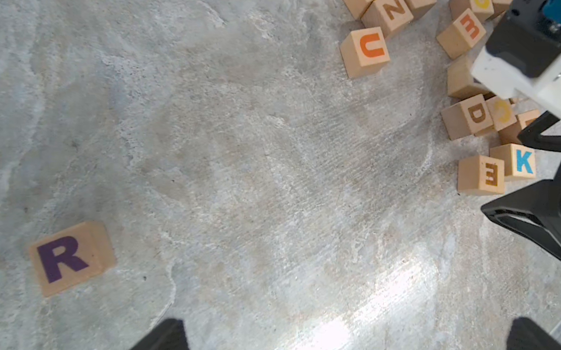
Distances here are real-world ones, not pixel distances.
[request] Could you work out the distance between the spot at 83,2 and the spot at 474,283? Reply in plain English.
[reply] 383 millimetres or so.
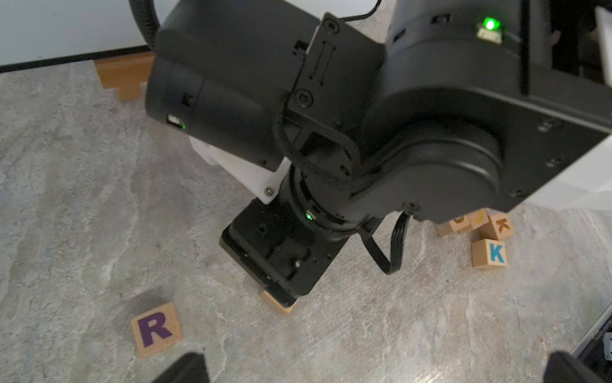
[request] Could you work out the distance between the spot at 290,249 and the spot at 24,93? Reply in plain English.
[reply] 293 millimetres or so.
